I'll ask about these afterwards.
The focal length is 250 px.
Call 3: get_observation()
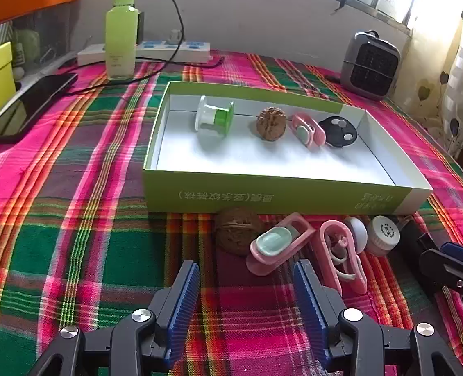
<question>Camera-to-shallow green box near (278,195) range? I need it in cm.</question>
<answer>~16.2 centimeters.</answer>
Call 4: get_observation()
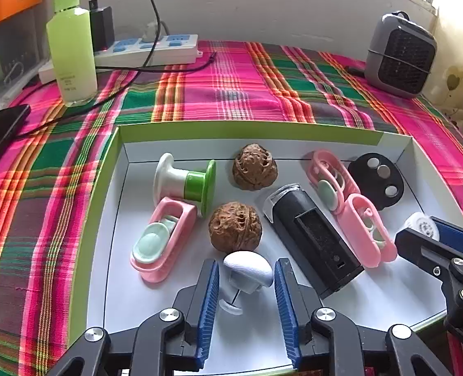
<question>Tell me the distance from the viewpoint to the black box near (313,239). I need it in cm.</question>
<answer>~12.5 centimeters.</answer>
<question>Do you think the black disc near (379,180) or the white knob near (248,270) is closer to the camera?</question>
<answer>The white knob.</answer>
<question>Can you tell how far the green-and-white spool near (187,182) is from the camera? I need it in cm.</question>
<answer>~14.0 centimeters.</answer>
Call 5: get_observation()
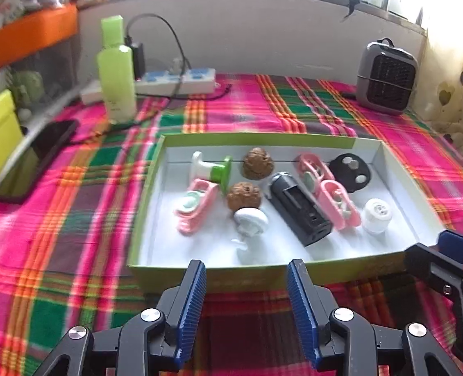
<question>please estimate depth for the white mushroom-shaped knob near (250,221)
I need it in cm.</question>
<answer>~17.9 centimeters.</answer>
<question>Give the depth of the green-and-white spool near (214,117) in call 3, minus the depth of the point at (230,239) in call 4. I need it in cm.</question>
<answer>10.3 centimeters.</answer>
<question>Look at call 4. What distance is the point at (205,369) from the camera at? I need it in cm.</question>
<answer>~9.7 centimeters.</answer>
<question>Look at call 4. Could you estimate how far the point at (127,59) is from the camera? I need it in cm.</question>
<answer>~29.5 centimeters.</answer>
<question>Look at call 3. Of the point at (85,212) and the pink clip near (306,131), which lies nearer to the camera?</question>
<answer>The point at (85,212).</answer>
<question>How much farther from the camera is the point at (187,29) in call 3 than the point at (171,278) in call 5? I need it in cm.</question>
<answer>38.9 centimeters.</answer>
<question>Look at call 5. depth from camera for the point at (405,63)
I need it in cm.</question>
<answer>~33.7 centimeters.</answer>
